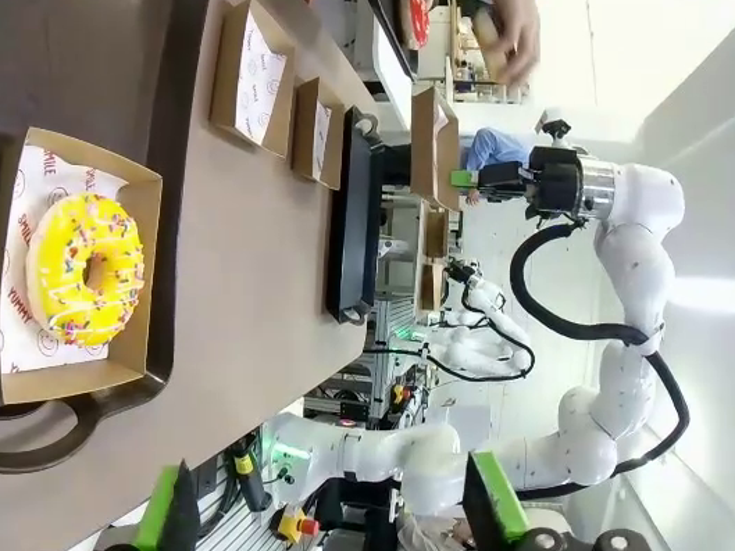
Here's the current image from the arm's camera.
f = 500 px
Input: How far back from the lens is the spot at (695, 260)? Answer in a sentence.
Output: The spot at (695, 260) lies at roughly 2883 mm from the camera.
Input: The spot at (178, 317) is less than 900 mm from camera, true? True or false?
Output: true
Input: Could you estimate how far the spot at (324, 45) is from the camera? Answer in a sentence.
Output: Along the camera's viewing axis, the spot at (324, 45) is 806 mm out.
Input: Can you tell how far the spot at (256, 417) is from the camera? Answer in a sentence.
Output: The spot at (256, 417) appears at a camera distance of 617 mm.
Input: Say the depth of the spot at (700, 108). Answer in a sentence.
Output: Looking through the camera, the spot at (700, 108) is about 2779 mm away.
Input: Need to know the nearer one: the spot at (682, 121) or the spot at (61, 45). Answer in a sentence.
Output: Of the spot at (682, 121) and the spot at (61, 45), the lower depth value goes to the spot at (61, 45).
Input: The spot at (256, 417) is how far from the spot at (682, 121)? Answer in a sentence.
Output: The distance from the spot at (682, 121) to the spot at (256, 417) is 3699 mm.
